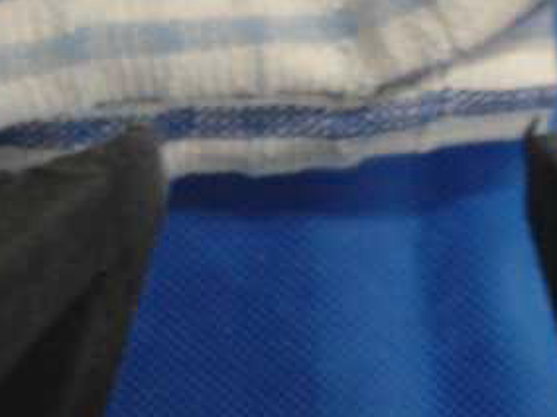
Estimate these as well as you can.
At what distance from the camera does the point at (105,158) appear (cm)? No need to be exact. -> roughly 15 cm
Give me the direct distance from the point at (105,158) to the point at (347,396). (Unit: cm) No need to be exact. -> roughly 6 cm
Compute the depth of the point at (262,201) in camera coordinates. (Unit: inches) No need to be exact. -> roughly 7 in
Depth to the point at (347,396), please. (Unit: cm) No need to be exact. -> roughly 18 cm
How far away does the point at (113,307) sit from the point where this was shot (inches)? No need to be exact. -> roughly 6 in
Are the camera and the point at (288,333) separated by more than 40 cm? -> nope
